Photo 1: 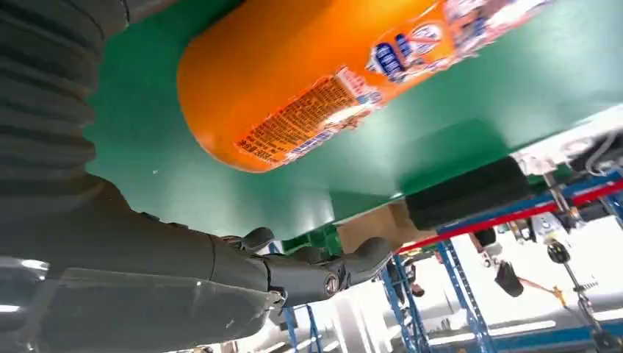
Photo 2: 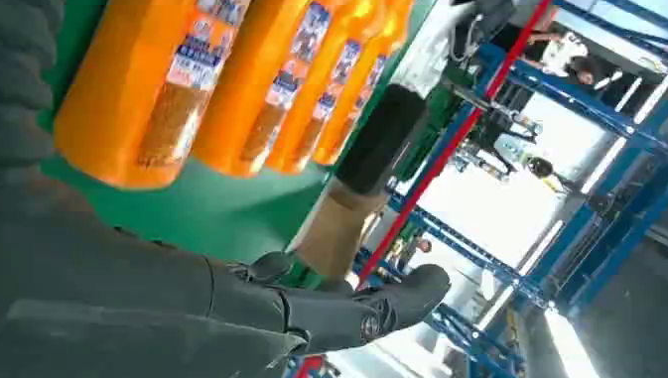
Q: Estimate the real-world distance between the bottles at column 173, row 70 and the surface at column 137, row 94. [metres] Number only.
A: 0.027
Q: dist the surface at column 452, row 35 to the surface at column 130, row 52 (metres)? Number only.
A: 1.005
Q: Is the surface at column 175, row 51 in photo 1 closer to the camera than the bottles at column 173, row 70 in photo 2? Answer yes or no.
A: Yes.
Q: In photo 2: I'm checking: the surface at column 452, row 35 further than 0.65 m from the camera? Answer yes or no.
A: Yes.
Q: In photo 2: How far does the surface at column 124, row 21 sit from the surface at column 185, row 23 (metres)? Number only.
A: 0.036
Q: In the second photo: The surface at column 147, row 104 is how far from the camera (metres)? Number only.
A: 0.283
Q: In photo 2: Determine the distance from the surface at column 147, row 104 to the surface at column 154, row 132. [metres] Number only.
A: 0.020
